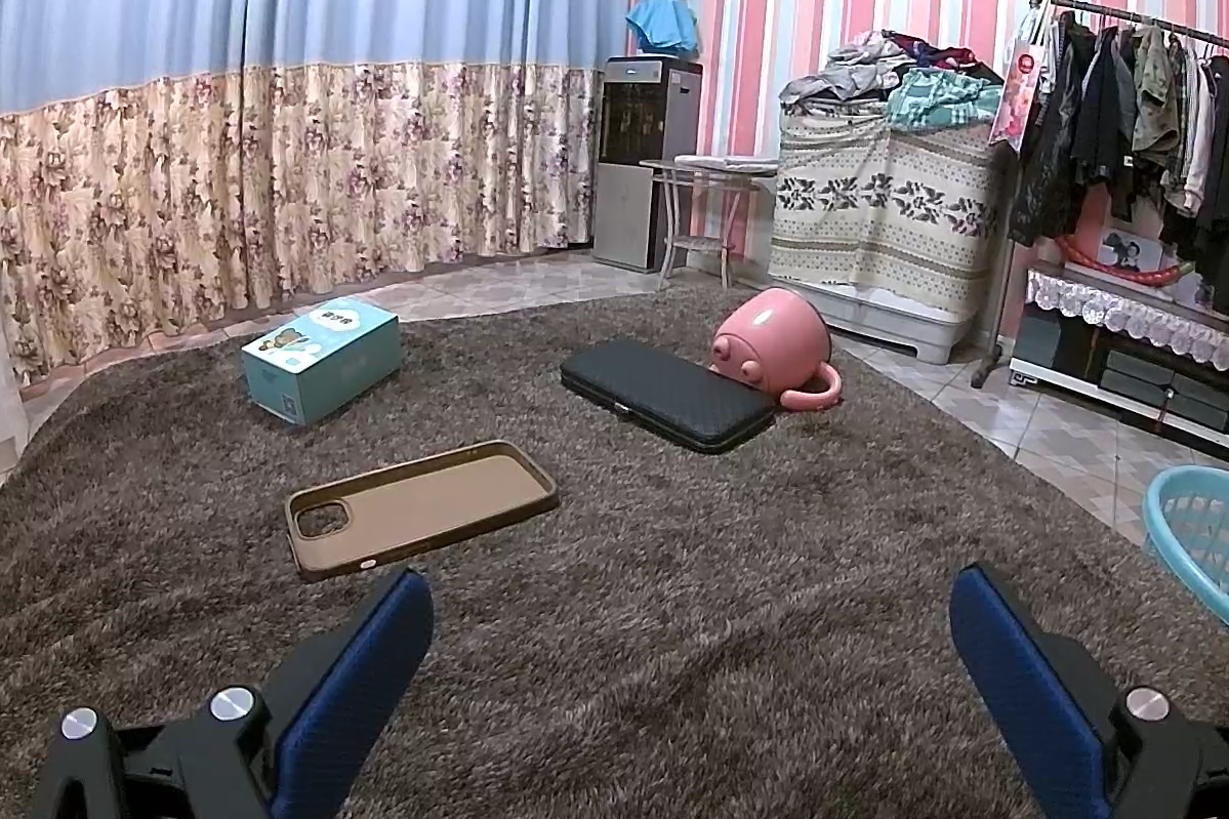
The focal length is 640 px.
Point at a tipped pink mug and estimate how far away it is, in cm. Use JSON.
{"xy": [776, 364], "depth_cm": 46.0}
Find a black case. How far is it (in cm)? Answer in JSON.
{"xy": [668, 395], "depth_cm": 44.8}
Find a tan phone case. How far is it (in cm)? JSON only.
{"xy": [422, 507], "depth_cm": 32.7}
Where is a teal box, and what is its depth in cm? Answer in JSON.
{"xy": [322, 361], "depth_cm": 38.2}
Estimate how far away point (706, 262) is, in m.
2.901
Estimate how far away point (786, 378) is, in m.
0.466
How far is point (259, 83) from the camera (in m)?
1.690
